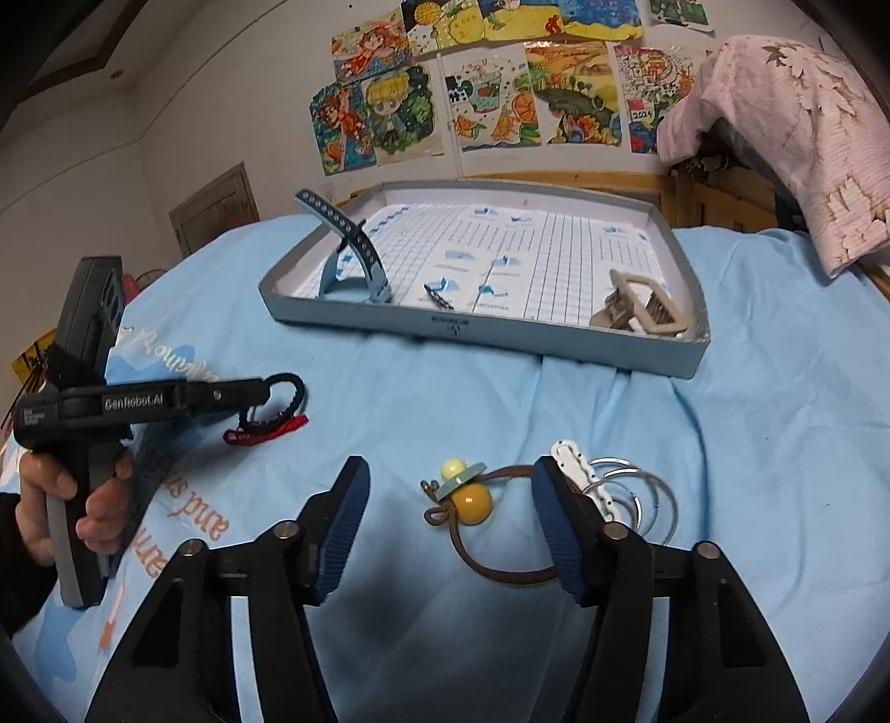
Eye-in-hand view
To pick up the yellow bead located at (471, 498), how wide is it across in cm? Around 1.5 centimeters across.
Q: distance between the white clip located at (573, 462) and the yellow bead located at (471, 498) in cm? About 4.7 centimeters, straight-line.
